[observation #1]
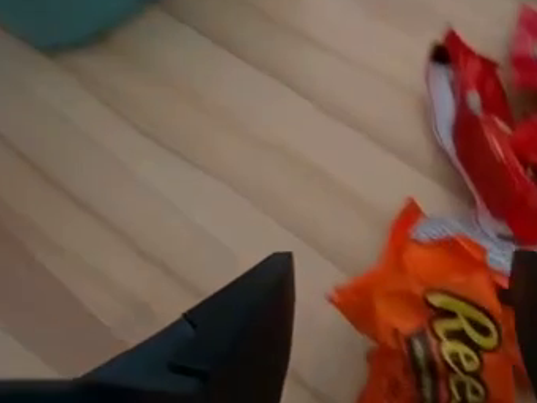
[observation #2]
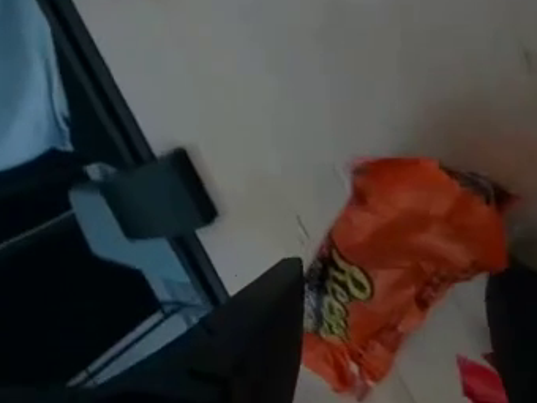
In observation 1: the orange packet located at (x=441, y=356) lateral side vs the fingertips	right
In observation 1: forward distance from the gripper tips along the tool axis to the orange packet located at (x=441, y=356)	0.007 m
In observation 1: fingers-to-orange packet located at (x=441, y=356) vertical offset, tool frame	0.027 m down
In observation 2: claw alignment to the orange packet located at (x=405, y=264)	0.001 m to the right, 0.009 m up
